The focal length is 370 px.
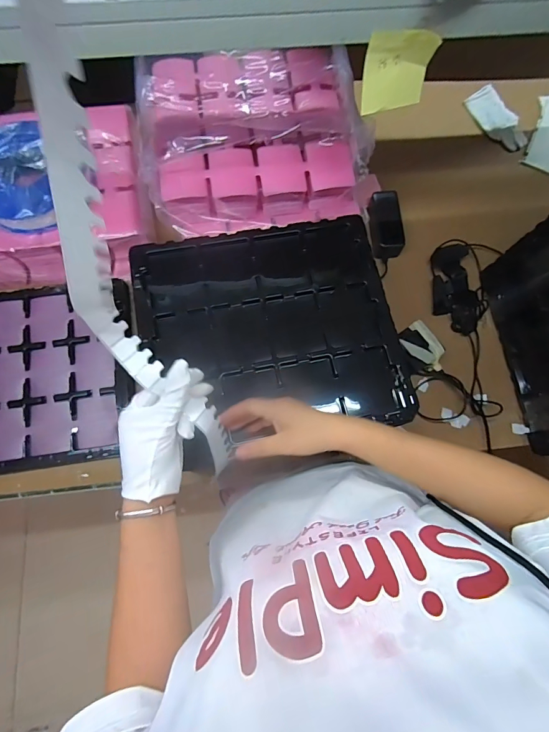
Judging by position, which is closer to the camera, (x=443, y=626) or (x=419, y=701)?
(x=419, y=701)

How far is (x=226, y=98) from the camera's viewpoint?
615 mm

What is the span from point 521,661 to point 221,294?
19.47 inches

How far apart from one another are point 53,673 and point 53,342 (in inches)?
48.65

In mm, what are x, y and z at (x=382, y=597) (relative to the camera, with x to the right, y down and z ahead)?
(68, 147, 234)

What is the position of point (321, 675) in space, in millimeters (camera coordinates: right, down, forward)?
(26, 174, 208)

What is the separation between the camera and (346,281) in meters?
0.574

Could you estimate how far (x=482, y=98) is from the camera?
84.5 centimetres

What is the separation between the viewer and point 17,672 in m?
1.182

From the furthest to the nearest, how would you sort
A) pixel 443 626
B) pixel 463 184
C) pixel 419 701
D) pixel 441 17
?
pixel 463 184 > pixel 441 17 > pixel 443 626 > pixel 419 701

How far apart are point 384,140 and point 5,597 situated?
1.825 meters

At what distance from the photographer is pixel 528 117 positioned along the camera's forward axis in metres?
0.858

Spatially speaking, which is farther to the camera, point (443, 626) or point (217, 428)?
point (217, 428)

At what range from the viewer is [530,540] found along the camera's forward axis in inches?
12.25

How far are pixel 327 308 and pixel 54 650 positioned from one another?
1498 millimetres

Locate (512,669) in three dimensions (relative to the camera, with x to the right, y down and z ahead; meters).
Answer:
(0.122, 0.156, 0.190)

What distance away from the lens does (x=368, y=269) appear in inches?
22.74

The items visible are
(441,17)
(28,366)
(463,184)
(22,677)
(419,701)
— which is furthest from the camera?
(22,677)

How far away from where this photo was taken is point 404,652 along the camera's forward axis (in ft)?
0.681

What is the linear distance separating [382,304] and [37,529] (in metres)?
1.398

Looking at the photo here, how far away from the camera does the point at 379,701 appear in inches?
7.58

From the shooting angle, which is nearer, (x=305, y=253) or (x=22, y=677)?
(x=305, y=253)

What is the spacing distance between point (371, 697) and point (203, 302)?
474mm
